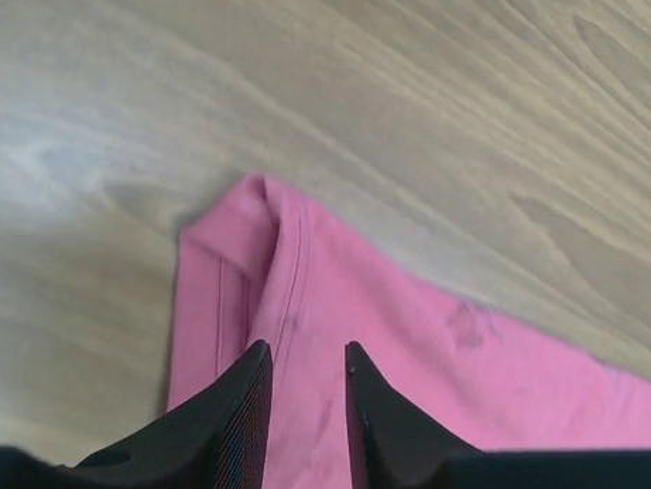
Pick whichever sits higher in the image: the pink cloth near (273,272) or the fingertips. the pink cloth near (273,272)
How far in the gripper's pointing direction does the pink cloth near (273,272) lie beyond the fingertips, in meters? 0.059 meters
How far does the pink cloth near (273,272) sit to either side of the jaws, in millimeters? left by 16 millimeters
